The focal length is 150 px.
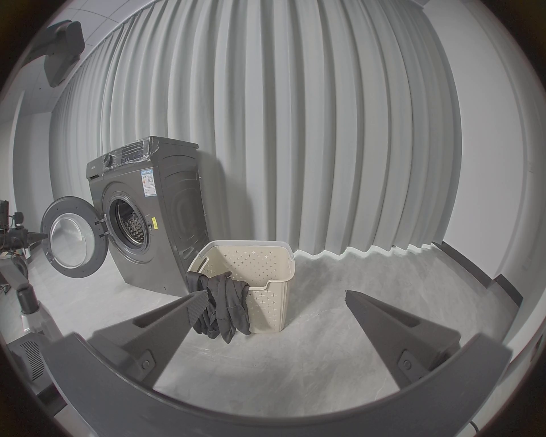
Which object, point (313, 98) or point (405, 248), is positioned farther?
point (405, 248)

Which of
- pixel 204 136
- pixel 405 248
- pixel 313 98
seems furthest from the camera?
pixel 405 248

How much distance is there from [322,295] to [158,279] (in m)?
0.946

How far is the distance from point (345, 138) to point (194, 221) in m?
1.065

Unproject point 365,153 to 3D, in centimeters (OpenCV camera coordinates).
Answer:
(60.6, -43.1, 84.0)

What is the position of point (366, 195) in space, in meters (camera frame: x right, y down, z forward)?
(0.658, -0.168, 0.944)

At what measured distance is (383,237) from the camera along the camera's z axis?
1.058 meters

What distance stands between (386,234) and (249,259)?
1.095m

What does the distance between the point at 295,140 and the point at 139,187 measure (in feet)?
2.804

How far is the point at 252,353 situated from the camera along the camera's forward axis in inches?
18.82

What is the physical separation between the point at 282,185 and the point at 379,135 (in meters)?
0.743

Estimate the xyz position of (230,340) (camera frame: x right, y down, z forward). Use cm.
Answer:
(-16.5, 46.0, 44.8)

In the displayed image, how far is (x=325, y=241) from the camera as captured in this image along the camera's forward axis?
1.119 m

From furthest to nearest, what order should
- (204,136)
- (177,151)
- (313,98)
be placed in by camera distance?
1. (204,136)
2. (313,98)
3. (177,151)

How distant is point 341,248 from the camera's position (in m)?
1.078

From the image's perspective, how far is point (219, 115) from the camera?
2.696ft

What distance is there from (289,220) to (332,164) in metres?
0.475

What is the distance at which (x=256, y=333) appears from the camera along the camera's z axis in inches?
22.37

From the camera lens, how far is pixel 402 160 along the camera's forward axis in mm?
792

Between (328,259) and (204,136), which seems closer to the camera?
(204,136)

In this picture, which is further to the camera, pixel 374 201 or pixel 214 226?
pixel 214 226

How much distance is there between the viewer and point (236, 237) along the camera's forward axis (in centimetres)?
110.6

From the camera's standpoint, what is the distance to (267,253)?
0.685m
